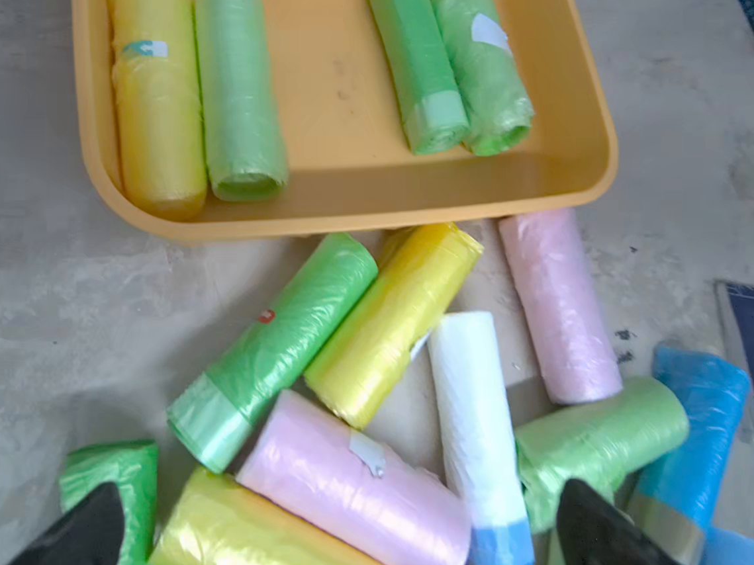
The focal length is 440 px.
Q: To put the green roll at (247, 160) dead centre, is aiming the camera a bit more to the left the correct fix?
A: yes
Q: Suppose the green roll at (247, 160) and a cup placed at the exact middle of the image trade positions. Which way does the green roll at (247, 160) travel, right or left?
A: right
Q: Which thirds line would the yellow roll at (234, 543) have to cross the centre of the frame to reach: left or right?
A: right
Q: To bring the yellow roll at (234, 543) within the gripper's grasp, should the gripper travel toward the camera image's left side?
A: yes
